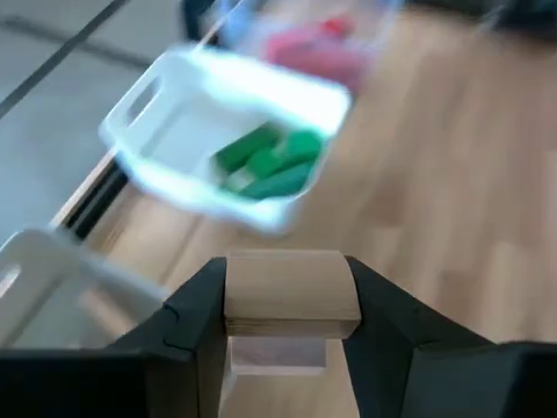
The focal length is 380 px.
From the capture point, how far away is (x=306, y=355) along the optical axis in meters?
0.101

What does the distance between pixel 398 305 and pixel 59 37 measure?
94.09 inches

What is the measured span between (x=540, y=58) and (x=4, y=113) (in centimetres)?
194.9

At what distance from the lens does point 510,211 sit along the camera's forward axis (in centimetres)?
39.0

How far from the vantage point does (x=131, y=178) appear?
39.2 centimetres

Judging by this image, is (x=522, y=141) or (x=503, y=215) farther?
(x=522, y=141)

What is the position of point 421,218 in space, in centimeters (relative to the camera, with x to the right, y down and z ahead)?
(14.0, 1.0, 38.2)

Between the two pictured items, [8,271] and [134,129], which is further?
[134,129]

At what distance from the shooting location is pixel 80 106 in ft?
5.413

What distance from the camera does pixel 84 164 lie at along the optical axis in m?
1.468

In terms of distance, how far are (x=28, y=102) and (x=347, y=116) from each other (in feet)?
5.814

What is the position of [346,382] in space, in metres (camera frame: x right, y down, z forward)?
(0.054, 0.138, 0.302)

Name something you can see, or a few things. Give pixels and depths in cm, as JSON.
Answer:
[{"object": "plain tan block", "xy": [291, 304], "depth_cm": 8.7}]

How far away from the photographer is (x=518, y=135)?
44.5cm

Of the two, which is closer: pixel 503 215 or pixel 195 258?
pixel 195 258

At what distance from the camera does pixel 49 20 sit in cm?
200.9

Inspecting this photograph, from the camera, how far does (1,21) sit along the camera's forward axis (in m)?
1.985

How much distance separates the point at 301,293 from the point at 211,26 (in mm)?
531
